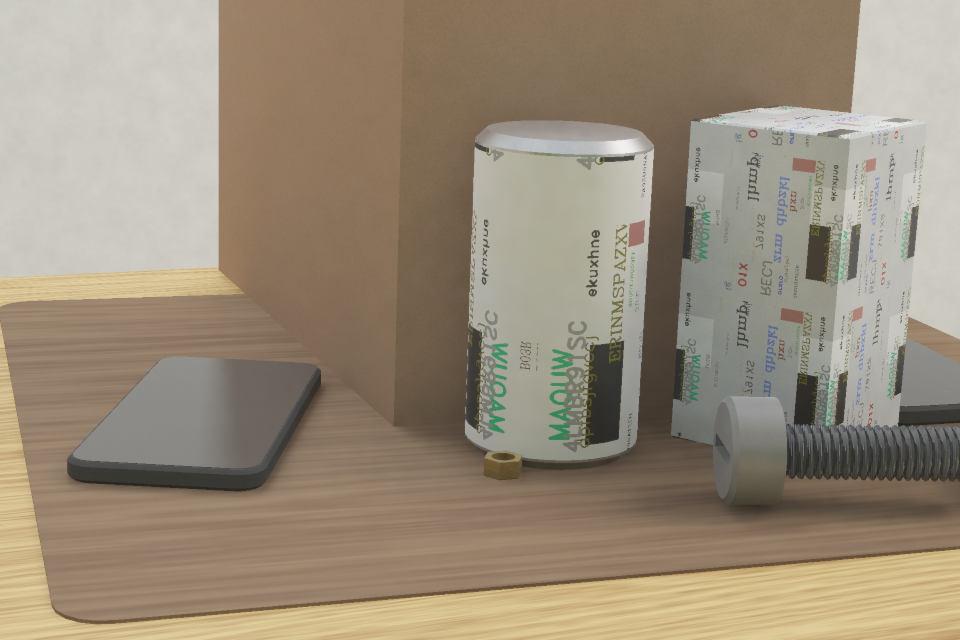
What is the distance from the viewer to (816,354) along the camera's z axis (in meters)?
0.645

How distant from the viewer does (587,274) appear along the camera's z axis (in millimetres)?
624

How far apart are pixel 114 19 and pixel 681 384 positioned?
344.1 cm

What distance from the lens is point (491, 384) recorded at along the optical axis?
0.643 m

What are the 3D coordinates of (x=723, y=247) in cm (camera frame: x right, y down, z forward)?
(9.2, -2.7, 66.0)

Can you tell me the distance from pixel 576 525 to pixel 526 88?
183 millimetres

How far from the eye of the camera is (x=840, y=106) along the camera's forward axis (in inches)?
28.76

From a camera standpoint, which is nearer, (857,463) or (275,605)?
(275,605)

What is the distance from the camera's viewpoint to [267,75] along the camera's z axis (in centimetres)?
84.0

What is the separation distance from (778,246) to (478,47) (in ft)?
0.448

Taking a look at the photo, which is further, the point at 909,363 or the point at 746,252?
the point at 909,363

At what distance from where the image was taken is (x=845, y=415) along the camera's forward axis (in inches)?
26.05

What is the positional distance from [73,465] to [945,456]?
30.5 cm

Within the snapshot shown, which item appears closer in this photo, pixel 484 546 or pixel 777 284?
pixel 484 546

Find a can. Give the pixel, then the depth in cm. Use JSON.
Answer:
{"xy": [557, 291], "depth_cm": 62.4}

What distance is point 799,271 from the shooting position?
25.32 inches

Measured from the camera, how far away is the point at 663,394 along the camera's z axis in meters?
0.732

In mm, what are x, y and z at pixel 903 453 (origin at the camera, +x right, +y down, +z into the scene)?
(148, 47, 608)

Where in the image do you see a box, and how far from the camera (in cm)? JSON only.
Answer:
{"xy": [797, 265], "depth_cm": 64.3}
